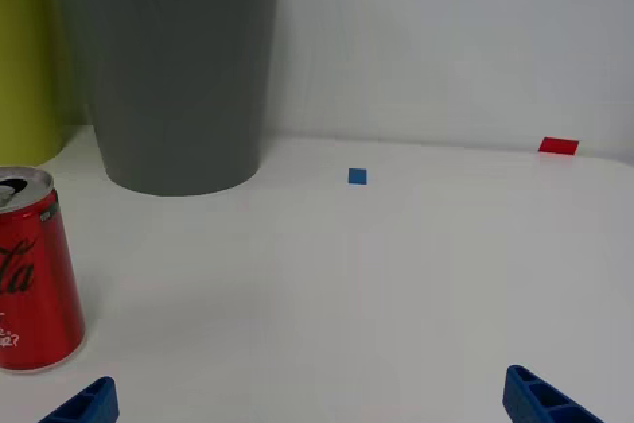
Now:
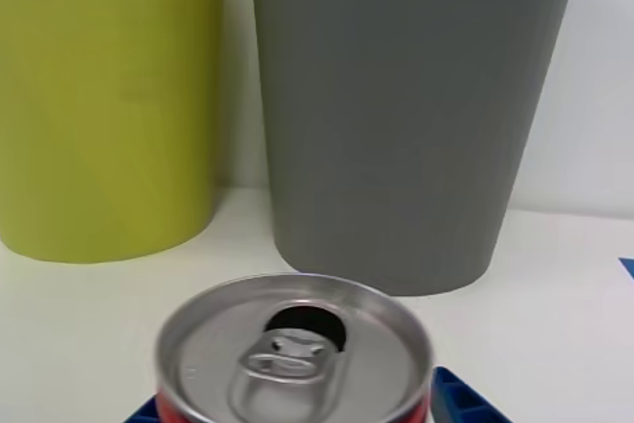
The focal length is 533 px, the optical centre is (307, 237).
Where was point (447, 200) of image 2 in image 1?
[201, 130]
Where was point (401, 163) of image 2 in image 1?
[164, 106]
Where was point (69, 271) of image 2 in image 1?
out of view
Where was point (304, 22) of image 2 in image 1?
[87, 15]
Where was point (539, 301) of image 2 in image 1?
[274, 195]
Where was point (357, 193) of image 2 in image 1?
[140, 126]
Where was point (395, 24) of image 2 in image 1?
[141, 19]
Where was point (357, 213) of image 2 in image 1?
[143, 140]
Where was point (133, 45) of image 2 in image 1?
out of view
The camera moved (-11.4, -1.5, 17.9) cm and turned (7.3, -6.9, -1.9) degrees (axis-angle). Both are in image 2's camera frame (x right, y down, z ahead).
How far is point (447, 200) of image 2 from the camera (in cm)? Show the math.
Match in image 1: (201, 130)
Lens distortion: small
Corrected for the turn = (201, 130) rotated by (-7.3, 6.9, 1.9) degrees = (270, 198)
Disparity in x = 270 − 447 = -177 px
Pixels from centre = 270 − 307 = -37 px
Depth = (focal length × move right − pixels from centre × move ahead) / disparity = (533 × (-11.4) − (-37) × 17.9) / (-177) = (-6076.2 − (-662.3)) / (-177) = -5413.9 / (-177) = 30.6 cm
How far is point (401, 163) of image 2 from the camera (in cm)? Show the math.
Match in image 1: (164, 106)
Lens distortion: small
Corrected for the turn = (164, 106) rotated by (-7.3, 6.9, 1.9) degrees = (237, 175)
Disparity in x = 237 − 401 = -164 px
Pixels from centre = 237 − 307 = -70 px
Depth = (focal length × move right − pixels from centre × move ahead) / disparity = (533 × (-11.4) − (-70) × 17.9) / (-164) = (-6076.2 − (-1253)) / (-164) = -4823.2 / (-164) = 29.4 cm
